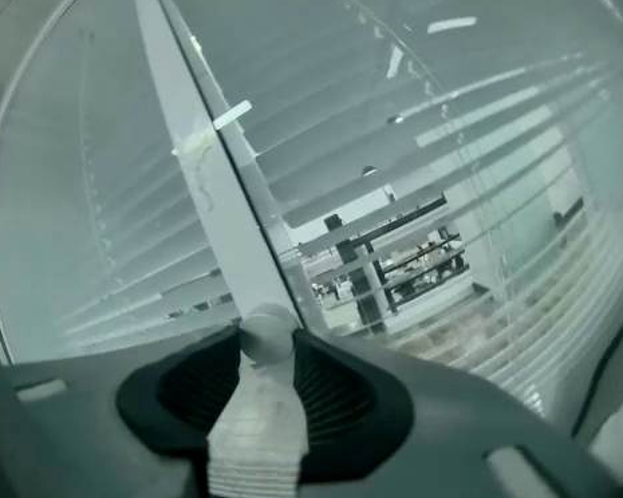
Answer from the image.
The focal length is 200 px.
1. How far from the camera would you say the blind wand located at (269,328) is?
It's about 105 millimetres away.
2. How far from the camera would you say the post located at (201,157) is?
It's about 106 millimetres away.
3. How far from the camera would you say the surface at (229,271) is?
It's about 111 millimetres away.
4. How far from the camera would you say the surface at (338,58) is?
It's about 115 millimetres away.
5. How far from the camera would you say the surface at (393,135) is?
It's about 123 millimetres away.
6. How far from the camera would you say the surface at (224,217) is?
It's about 109 millimetres away.
